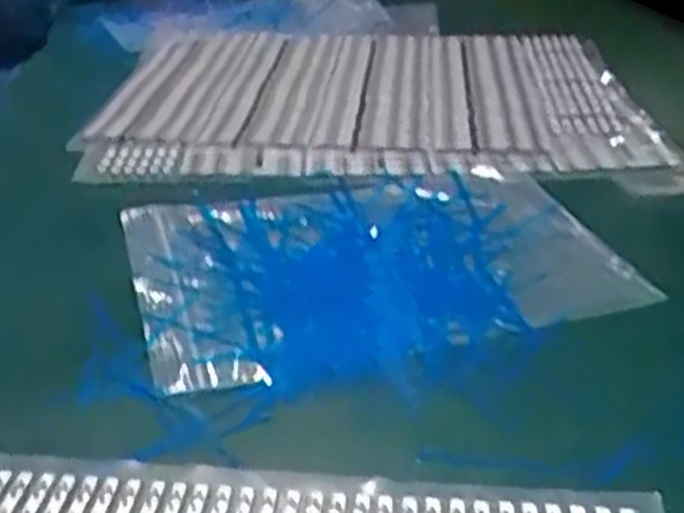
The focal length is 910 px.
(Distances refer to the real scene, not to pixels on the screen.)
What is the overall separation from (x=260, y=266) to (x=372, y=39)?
33.2cm

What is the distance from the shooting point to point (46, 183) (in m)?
0.446

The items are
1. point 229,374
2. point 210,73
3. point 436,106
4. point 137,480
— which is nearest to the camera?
point 137,480

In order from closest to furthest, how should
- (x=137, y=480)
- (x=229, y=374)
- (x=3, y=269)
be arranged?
(x=137, y=480)
(x=229, y=374)
(x=3, y=269)

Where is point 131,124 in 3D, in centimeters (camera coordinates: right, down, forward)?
(-11.7, -7.3, 50.3)

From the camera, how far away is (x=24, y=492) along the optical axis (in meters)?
0.259

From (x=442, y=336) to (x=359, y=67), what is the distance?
32.1cm

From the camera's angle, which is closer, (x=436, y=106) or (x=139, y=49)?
(x=436, y=106)

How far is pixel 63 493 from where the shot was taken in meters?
0.260

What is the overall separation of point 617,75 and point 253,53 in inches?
9.55

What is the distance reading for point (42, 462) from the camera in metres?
0.270

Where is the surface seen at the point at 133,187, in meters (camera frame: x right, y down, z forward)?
(-0.100, -0.033, 0.438)

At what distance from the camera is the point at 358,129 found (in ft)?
1.649

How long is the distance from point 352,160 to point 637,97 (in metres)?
0.182

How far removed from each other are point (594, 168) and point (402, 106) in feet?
0.398

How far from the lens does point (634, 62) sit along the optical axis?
54.4 cm

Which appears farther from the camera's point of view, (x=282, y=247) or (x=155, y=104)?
(x=155, y=104)

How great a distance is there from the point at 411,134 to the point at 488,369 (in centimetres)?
21.8

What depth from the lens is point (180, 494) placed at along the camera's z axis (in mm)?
258

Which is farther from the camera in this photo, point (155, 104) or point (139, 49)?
point (139, 49)

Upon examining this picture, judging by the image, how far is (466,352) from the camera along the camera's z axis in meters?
0.317

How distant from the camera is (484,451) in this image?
0.877ft

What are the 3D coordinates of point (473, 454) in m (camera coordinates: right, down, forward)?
(0.039, 0.058, 0.268)
